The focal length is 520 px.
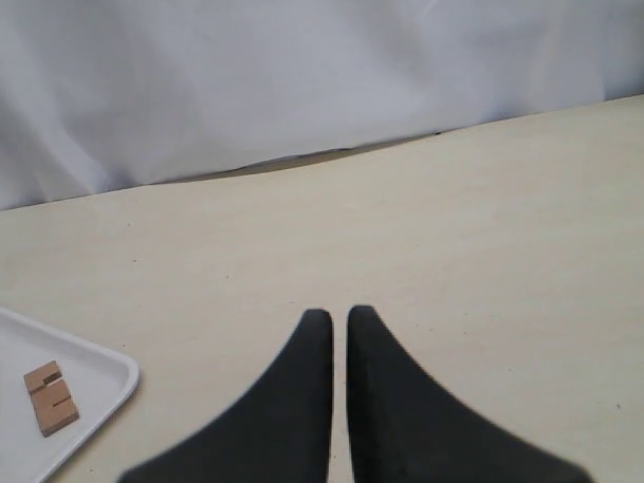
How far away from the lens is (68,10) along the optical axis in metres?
0.577

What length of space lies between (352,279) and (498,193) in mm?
196

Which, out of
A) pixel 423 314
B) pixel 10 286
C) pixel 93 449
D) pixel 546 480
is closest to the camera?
pixel 546 480

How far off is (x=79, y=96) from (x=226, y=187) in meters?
0.208

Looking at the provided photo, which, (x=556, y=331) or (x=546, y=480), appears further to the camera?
(x=556, y=331)

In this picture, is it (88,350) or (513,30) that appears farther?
(513,30)

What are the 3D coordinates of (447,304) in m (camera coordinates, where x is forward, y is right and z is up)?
(0.417, 0.100, -0.050)

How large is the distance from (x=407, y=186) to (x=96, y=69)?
39.3cm

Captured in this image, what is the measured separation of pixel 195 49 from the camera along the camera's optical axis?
23.83 inches

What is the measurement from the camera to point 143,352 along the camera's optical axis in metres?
0.433

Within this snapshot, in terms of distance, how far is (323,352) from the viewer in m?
0.094

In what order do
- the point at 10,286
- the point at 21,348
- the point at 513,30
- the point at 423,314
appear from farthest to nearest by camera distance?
1. the point at 513,30
2. the point at 10,286
3. the point at 21,348
4. the point at 423,314

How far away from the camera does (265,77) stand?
629 millimetres

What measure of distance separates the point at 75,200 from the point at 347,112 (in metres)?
0.389

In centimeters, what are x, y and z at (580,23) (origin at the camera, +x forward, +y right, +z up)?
(63.2, 31.3, 26.5)

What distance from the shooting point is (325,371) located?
8.9cm

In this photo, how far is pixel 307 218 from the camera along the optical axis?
1.868 feet

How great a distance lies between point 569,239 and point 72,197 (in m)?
0.615

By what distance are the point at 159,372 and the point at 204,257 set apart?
0.155 metres

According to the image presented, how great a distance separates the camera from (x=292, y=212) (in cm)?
58.7

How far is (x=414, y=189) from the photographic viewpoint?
0.583 metres

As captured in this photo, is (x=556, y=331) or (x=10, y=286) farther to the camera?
(x=10, y=286)

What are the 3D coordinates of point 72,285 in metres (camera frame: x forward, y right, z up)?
(0.535, -0.254, -0.045)
